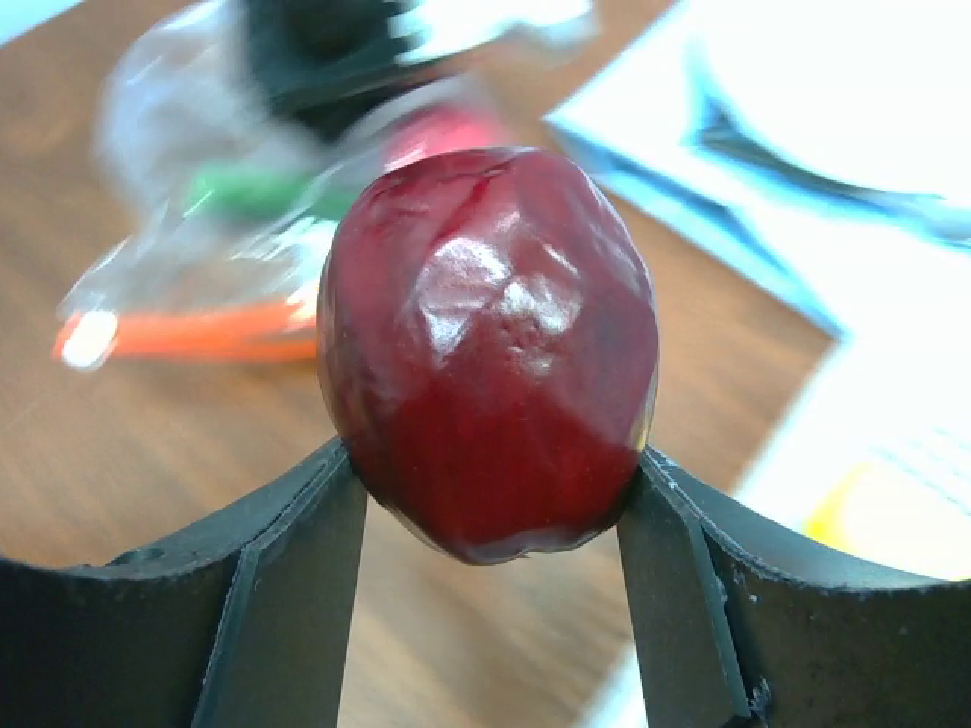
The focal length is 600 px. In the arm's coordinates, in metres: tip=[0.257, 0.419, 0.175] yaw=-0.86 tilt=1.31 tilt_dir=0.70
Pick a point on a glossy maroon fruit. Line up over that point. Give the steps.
Glossy maroon fruit: at (489, 349)
Going straight down, the gripper lands at: (492, 445)
Error right in the picture ≈ -0.002 m
Error up in the picture ≈ 0.001 m
Picture right, in the arm's axes = (cos(yaw), sin(yaw)) = (cos(-0.86), sin(-0.86)) = (0.652, -0.758)
Picture up, in the arm's axes = (-sin(yaw), cos(yaw)) = (0.758, 0.652)
Move = error right × picture right + error up × picture up = -0.002 × (0.652, -0.758) + 0.001 × (0.758, 0.652) = (-0.001, 0.002) m
New position = tip + move = (0.257, 0.419) + (-0.001, 0.002) = (0.256, 0.421) m
Length of the move = √((-0.001)² + 0.002²) = 0.002 m
Lined up before moving (within 0.02 m)? 0.002 < 0.02, so yes
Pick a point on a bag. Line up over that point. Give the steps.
Bag: at (228, 228)
Going straight down, the gripper lands at: (492, 445)
Error right in the picture ≈ -0.153 m
Error up in the picture ≈ 0.179 m
Picture right, in the arm's axes = (cos(yaw), sin(yaw)) = (cos(-0.86), sin(-0.86)) = (0.652, -0.758)
Picture up, in the arm's axes = (-sin(yaw), cos(yaw)) = (0.758, 0.652)
Move = error right × picture right + error up × picture up = -0.153 × (0.652, -0.758) + 0.179 × (0.758, 0.652) = (0.036, 0.233) m
New position = tip + move = (0.257, 0.419) + (0.036, 0.233) = (0.293, 0.652) m
Length of the move = √(0.036² + 0.233²) = 0.236 m
Lined up before moving (within 0.02 m)? 0.236 ≥ 0.02, so no
